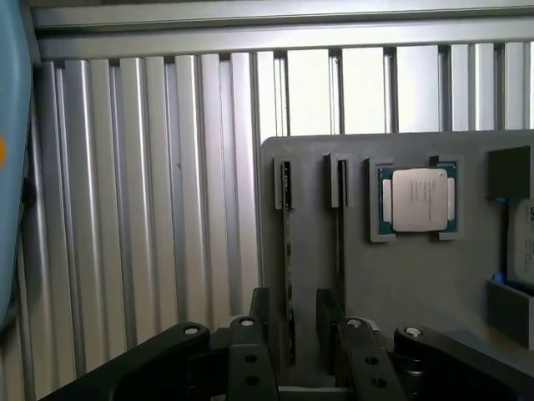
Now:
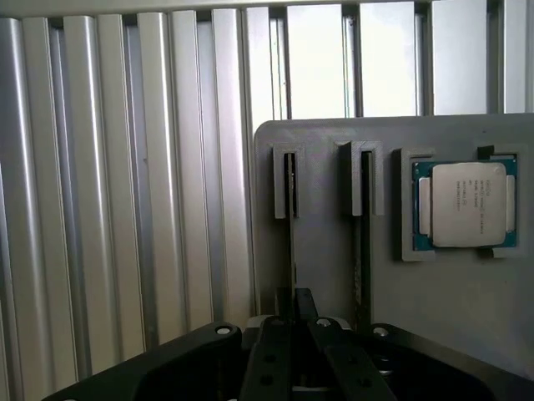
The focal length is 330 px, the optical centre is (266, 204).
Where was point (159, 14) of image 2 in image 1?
[191, 56]
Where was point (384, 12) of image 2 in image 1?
[360, 54]
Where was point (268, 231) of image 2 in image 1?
[271, 219]
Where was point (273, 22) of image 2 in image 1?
[277, 61]
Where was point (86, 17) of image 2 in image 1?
[137, 59]
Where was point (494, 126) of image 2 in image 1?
[440, 141]
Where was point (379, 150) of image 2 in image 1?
[351, 159]
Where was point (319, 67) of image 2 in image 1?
[310, 96]
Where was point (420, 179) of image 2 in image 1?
[384, 180]
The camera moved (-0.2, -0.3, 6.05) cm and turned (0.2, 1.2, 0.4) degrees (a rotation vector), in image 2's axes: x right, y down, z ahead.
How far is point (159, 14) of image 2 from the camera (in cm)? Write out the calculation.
Match in image 1: (191, 56)
Lens distortion: small
Without the rotation = (191, 56) rotated by (-0.2, -1.2, -0.4) degrees = (183, 57)
Shift in y = 57 - 14 = 43 px
Pixels from centre = 57 - 204 = -147 px
Depth = (focal length · move down - pixels from centre · move ahead) / shift = (330 · (-0.3) - (-147) · 6.05) / 43 = (-99 - (-889.35)) / 43 = 790.35 / 43 = 18.4 cm
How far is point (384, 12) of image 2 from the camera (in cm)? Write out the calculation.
Match in image 1: (360, 54)
Lens distortion: small
Without the rotation = (360, 54) rotated by (-0.2, -1.2, -0.4) degrees = (351, 56)
Shift in y = 56 - 12 = 44 px
Pixels from centre = 56 - 204 = -148 px
Depth = (focal length · move down - pixels from centre · move ahead) / shift = (330 · (-0.3) - (-148) · 6.05) / 44 = (-99 - (-895.4)) / 44 = 796.4 / 44 = 18.1 cm
